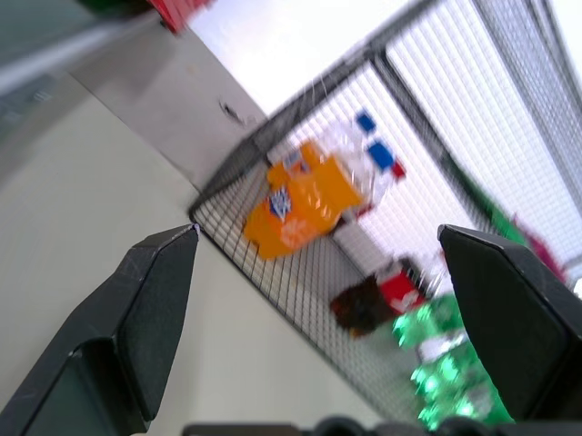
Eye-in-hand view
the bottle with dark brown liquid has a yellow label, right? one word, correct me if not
Red
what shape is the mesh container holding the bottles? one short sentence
It's a rectangular basket.
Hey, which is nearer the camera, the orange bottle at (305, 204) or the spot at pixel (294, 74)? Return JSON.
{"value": "orange bottle at (305, 204)"}
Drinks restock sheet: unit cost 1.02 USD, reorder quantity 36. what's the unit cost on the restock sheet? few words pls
1.02 USD
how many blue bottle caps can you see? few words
Two blue caps
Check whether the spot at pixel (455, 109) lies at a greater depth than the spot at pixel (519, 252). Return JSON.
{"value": true}
